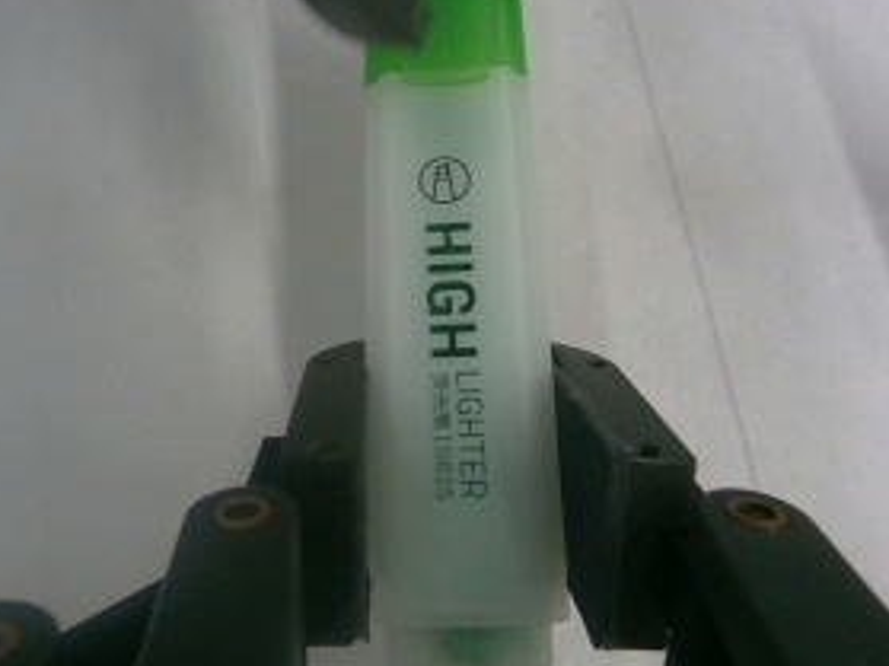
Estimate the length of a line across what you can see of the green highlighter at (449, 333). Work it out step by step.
Physical span ≈ 2.0 cm
Edge pixels: (367, 338), (545, 328)
Span in pixels = √((545 - 367)² + (338 - 328)²) = 178 px
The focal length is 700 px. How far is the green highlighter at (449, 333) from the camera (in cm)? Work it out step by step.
Distance from the camera = focal length × physical span / span in pixels = 700 × 2.0 / 178 = 7.9 cm
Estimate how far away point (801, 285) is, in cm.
15.8
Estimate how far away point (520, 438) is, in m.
0.075
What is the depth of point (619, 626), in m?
0.072
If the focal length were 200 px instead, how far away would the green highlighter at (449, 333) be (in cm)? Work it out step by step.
Distance from the camera = focal length × physical span / span in pixels = 200 × 2.0 / 178 = 2.2 cm
